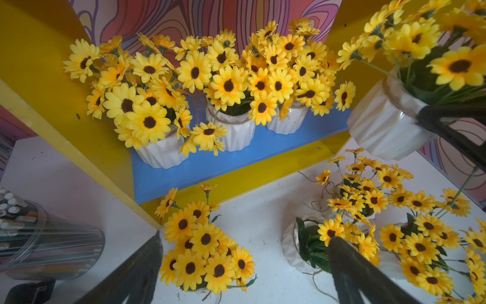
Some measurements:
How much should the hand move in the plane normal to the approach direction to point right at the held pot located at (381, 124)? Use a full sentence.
The planar move that aligns the end effector with the held pot is 16.5 cm to the right and 2.2 cm up.
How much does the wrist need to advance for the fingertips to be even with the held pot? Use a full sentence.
The gripper's remaining advance to be level with the held pot is 13.2 cm.
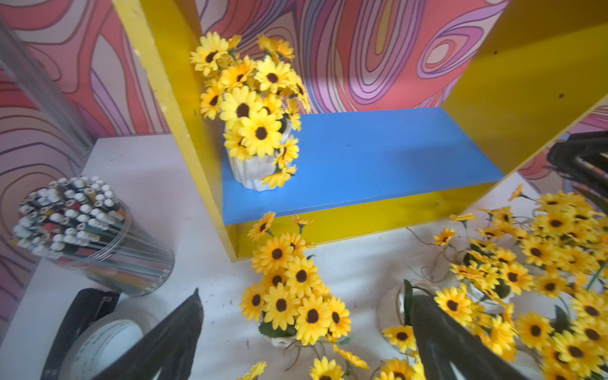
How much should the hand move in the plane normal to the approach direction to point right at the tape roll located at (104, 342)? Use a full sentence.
The planar move that aligns the end effector with the tape roll located at (104, 342) is 28.1 cm to the left and 22.9 cm down.
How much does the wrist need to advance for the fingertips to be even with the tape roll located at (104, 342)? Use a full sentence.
The gripper's remaining advance to be level with the tape roll located at (104, 342) is 11.1 cm.
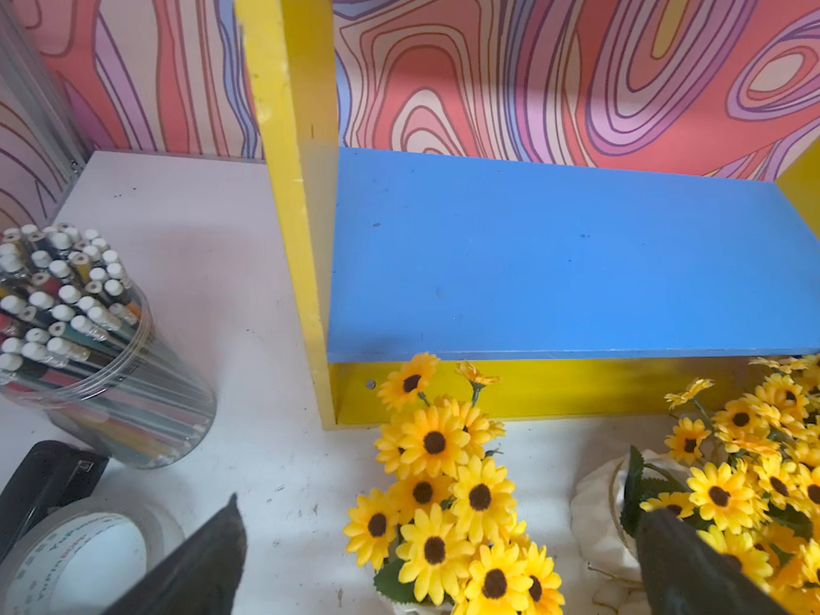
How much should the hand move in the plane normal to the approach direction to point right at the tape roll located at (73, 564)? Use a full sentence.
The planar move that aligns the end effector with the tape roll located at (73, 564) is 26.8 cm to the left and 20.5 cm down.
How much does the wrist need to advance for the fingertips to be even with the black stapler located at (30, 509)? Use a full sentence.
The gripper's remaining advance to be level with the black stapler located at (30, 509) is 12.3 cm.
